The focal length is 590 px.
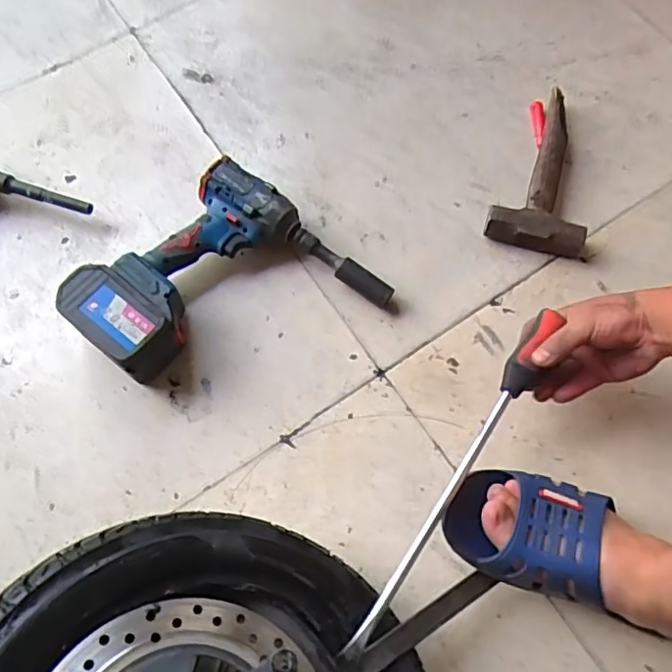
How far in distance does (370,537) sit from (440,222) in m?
0.365

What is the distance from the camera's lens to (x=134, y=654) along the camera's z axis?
1.285 feet

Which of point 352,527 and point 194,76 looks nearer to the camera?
point 352,527

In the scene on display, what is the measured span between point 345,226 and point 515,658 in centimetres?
48.1

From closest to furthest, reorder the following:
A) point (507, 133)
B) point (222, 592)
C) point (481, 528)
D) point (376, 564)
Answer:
point (222, 592) < point (481, 528) < point (376, 564) < point (507, 133)

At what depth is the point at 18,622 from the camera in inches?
14.95

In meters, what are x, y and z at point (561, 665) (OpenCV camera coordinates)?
(0.205, 0.299, 0.534)

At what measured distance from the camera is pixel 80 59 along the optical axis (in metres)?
0.783

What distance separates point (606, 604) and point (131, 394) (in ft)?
1.616

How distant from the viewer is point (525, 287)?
671 millimetres

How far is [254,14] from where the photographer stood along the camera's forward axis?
78.0 cm

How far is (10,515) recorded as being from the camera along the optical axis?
58.5 centimetres

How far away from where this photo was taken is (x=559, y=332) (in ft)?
1.748

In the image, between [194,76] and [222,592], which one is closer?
[222,592]

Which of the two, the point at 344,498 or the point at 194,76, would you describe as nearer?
the point at 344,498

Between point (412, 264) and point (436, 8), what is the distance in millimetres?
394

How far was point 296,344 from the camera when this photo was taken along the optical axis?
0.652 meters

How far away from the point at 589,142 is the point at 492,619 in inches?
22.44

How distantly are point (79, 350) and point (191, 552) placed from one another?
29.1 cm

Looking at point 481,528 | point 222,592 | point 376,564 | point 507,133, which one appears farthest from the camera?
point 507,133

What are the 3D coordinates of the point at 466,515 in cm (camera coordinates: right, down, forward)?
(11.5, 15.8, 51.8)

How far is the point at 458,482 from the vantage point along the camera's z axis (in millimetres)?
515

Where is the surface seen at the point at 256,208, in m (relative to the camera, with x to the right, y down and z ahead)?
(-0.087, -0.139, 0.640)
